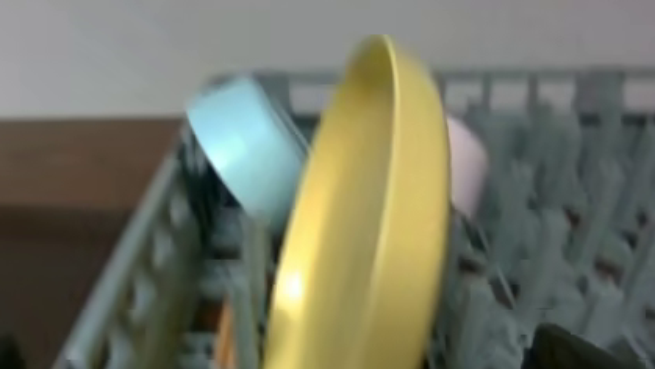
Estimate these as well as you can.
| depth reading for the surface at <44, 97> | 589 mm |
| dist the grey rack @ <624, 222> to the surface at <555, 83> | 134 mm |
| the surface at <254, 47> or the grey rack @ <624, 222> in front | the grey rack @ <624, 222> |
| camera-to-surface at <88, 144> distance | 546 mm |
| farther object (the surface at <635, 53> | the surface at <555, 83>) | the surface at <635, 53> |
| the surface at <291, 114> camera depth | 457 mm |
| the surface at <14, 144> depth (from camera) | 544 mm |
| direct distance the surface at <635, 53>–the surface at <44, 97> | 681 mm |
